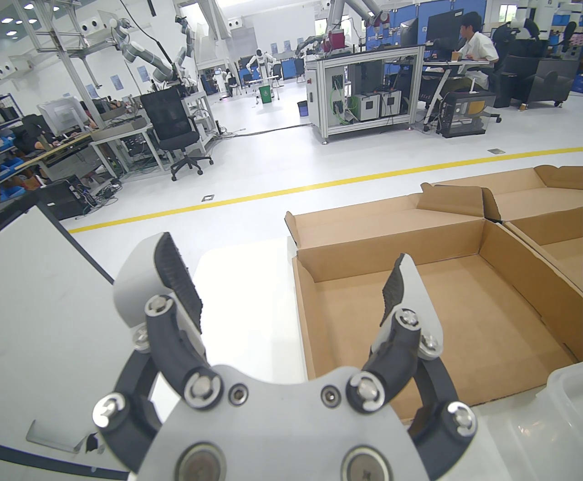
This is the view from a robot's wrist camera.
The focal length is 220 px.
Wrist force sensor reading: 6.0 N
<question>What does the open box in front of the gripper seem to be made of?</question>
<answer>Brown cardboard</answer>
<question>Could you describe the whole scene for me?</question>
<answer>A gripper with two fingers is in the foreground, facing open cardboard boxes. Behind them is a bright workspace with a pale floor crossed by a yellow line. Farther back there are robot arms, desks, office chairs and a person sitting at a workstation.</answer>
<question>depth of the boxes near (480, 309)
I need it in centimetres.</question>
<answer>Roughly 28.6 cm.</answer>
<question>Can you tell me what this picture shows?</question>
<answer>A two-fingered robot gripper is held in front of an open, empty cardboard box in a large, bright workspace.</answer>
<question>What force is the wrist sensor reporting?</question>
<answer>The wrist force sensor is reporting 6.0 N.</answer>
